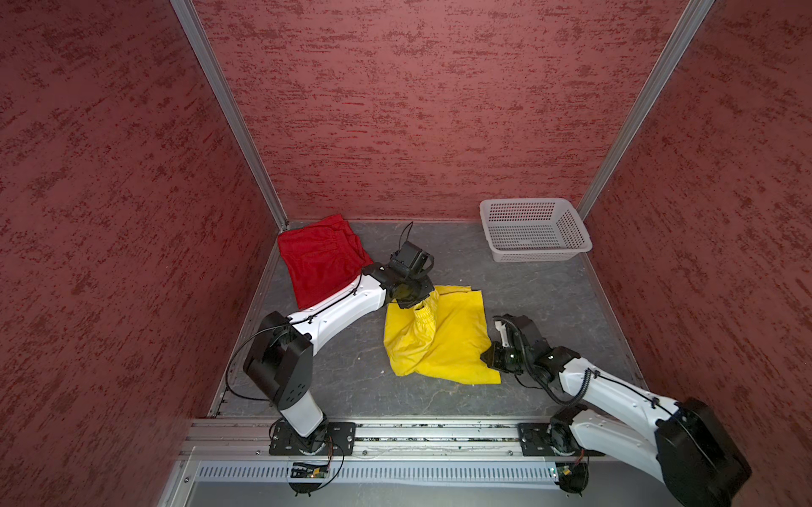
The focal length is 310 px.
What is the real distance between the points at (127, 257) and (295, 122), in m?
0.57
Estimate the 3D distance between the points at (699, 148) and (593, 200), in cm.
43.4
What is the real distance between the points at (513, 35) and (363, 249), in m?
0.78
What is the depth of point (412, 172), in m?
1.08
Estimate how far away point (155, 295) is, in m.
0.66
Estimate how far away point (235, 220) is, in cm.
95.1
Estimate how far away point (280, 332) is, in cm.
50.0
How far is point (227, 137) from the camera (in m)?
0.92
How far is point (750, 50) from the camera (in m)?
0.62
